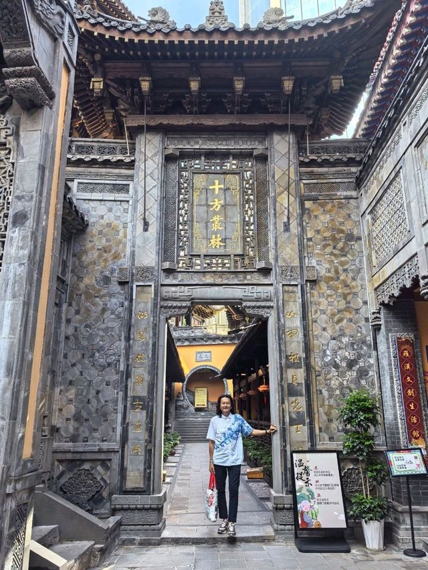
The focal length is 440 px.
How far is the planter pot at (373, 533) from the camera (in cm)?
549.6
